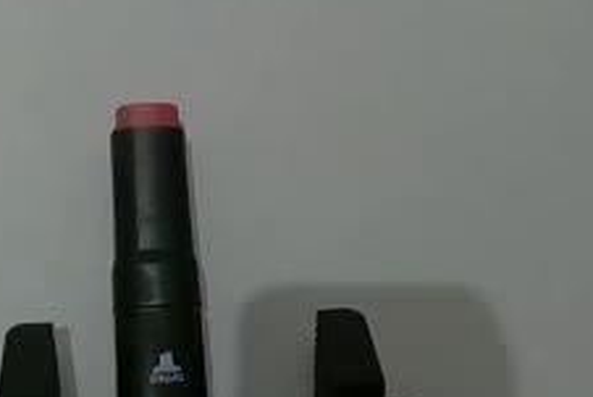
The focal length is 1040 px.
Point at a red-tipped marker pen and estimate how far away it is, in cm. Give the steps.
Position in the image: (150, 222)
Edge pixels: (117, 342), (206, 339)
Size in pixels = sqrt((206 - 117)^2 + (342 - 339)^2) = 89 px
Real size ≈ 1.6 cm
Depth = focal length * real size / size in pixels = 1040 * 1.6 / 89 = 18.7 cm
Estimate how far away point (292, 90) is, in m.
0.225
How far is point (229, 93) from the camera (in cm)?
22.4
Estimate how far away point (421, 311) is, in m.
0.210
